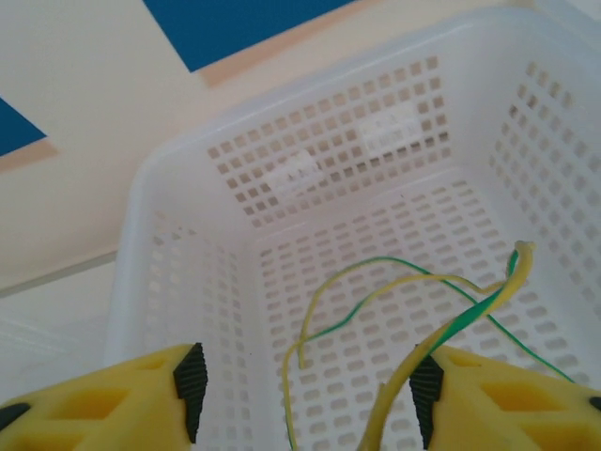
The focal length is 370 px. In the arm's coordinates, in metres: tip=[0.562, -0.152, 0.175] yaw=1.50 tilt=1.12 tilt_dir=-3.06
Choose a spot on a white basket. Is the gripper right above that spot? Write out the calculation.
White basket: at (228, 248)
Where the gripper would land: (387, 436)
Error right in the image ≈ -0.100 m
Error up in the image ≈ 0.129 m
Image right, in the arm's axes = (cos(yaw), sin(yaw)) = (cos(1.50), sin(1.50)) = (0.071, 0.997)
Image up, in the arm's axes = (-sin(yaw), cos(yaw)) = (-0.997, 0.071)
Move = error right × image right + error up × image up = -0.100 × (0.071, 0.997) + 0.129 × (-0.997, 0.071) = (-0.136, -0.091) m
Target = tip + move = (0.562, -0.152) + (-0.136, -0.091) = (0.426, -0.243) m
Distance to move = √((-0.136)² + (-0.091)²) = 0.164 m
Lined up (within 0.02 m)? 0.164 ≥ 0.02, so no
